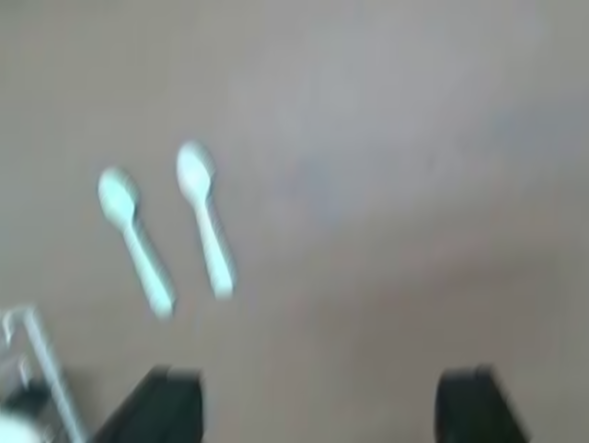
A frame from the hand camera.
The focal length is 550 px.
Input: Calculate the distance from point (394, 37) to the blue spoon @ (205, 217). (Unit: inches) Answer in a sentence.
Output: A string stretched from point (394, 37) to the blue spoon @ (205, 217) would measure 10.6 inches.
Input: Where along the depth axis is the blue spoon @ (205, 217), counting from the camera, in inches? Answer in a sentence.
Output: The distance from the camera to the blue spoon @ (205, 217) comes out to 23.4 inches.
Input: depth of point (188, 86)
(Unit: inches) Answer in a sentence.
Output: Point (188, 86) appears at a camera distance of 22.8 inches.
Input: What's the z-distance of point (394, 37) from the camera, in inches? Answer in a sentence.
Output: The camera is separated from point (394, 37) by 21.3 inches.
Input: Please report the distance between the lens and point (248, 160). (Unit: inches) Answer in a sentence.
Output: The distance between the lens and point (248, 160) is 22.8 inches.
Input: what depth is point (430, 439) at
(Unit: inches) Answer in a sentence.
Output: The distance between the lens and point (430, 439) is 23.0 inches.
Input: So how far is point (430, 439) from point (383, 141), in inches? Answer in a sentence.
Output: In the real scene, point (430, 439) and point (383, 141) are separated by 12.7 inches, point to point.
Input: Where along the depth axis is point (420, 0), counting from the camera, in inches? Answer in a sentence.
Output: From the viewpoint of this photo, point (420, 0) is 20.9 inches away.
